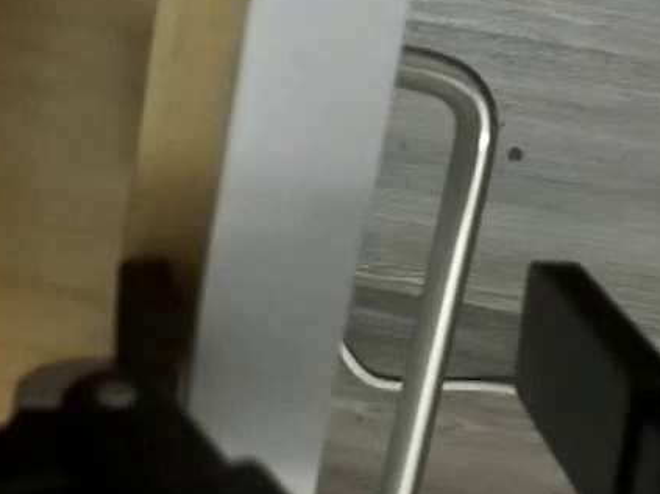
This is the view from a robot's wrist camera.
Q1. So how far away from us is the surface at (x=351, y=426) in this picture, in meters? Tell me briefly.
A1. The camera is separated from the surface at (x=351, y=426) by 0.995 meters.

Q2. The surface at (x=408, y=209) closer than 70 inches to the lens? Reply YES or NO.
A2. YES

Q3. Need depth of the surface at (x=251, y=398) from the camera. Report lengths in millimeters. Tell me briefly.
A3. Relative to the camera, the surface at (x=251, y=398) sits at a depth of 136 millimeters.

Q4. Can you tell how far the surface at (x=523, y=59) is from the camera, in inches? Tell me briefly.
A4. Looking through the camera, the surface at (x=523, y=59) is about 35.9 inches away.

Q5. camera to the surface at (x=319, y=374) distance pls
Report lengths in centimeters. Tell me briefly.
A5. In camera coordinates, the surface at (x=319, y=374) has a depth of 13.6 centimeters.

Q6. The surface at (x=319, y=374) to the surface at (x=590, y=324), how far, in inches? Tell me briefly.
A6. The distance of the surface at (x=319, y=374) from the surface at (x=590, y=324) is about 1.5 inches.

